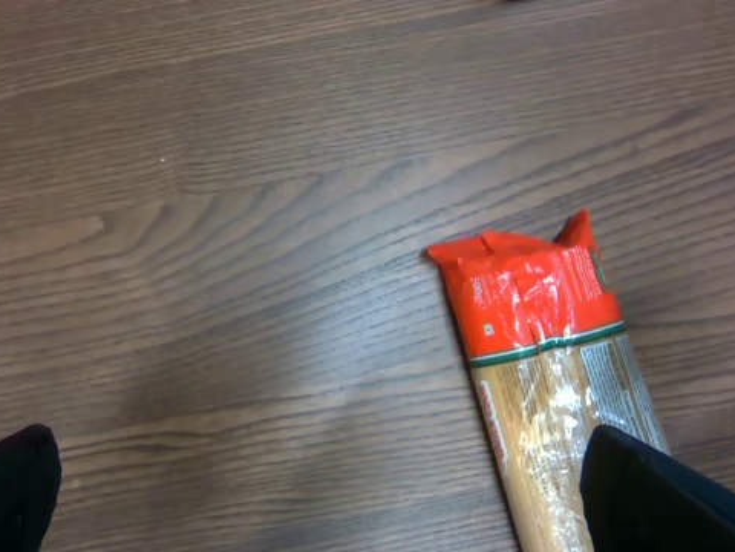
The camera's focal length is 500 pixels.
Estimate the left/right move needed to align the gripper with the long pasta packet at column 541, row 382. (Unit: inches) Looks like 5 inches right.
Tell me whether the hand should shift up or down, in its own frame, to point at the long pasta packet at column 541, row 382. It's down.
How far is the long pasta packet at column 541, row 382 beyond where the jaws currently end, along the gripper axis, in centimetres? Approximately 13 centimetres.
